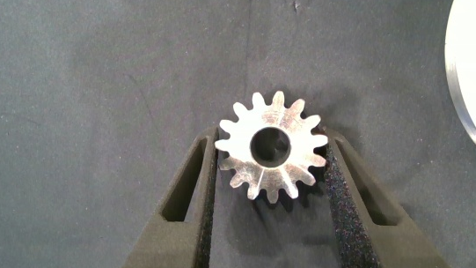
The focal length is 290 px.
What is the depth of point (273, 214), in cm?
13.6
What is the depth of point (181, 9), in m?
0.13
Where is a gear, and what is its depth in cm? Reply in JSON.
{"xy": [271, 143], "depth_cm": 12.6}
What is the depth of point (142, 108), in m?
0.14
